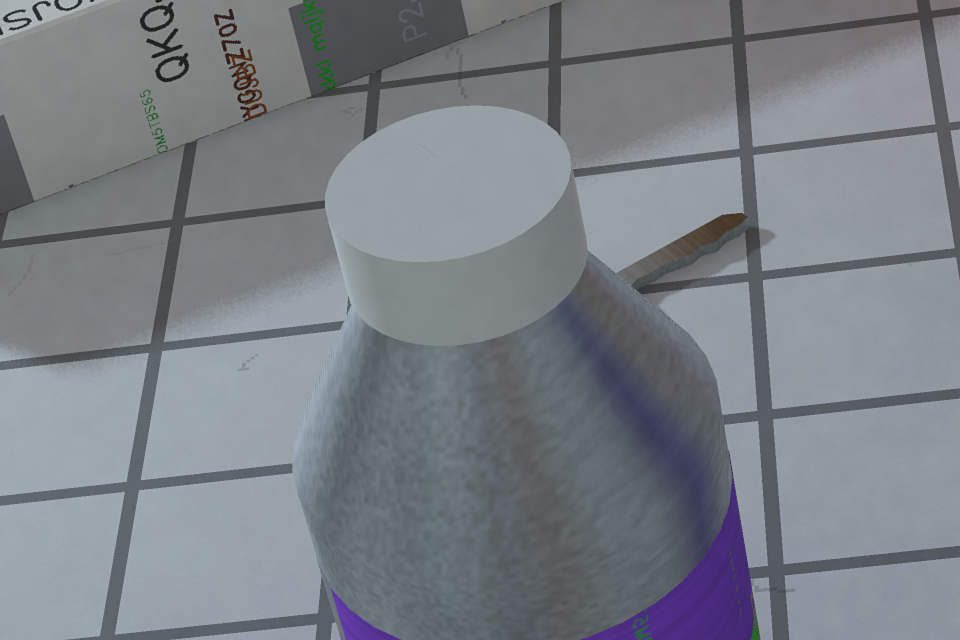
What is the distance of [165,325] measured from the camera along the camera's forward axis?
54.7cm

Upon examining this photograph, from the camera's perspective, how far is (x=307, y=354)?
1.750 ft

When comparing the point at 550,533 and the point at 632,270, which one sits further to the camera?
the point at 632,270

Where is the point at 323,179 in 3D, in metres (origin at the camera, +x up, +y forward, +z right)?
(0.028, 0.574, -0.031)

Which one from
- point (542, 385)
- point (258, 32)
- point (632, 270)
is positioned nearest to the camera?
point (542, 385)

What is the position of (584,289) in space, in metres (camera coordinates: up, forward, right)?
(0.004, 0.353, 0.013)

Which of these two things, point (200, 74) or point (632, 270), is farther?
point (200, 74)

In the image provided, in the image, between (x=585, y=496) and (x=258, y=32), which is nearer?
(x=585, y=496)

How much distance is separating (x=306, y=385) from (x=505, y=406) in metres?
0.183

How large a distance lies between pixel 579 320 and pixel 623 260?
0.188 meters

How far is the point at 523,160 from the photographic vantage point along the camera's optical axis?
348 millimetres

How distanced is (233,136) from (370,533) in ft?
0.802

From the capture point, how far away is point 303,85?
59.3 centimetres

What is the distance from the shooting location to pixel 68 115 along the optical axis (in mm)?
576

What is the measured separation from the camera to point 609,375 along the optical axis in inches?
13.88

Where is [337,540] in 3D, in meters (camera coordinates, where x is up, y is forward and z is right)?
(-0.027, 0.361, -0.018)

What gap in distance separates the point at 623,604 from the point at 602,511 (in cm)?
1.4

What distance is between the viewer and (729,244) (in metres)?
0.536

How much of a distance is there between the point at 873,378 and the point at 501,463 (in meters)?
0.166

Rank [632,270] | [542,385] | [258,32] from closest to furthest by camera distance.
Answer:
[542,385] < [632,270] < [258,32]

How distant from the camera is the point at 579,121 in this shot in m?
0.573

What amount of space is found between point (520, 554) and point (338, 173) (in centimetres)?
5.1

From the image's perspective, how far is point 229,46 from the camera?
0.581 m
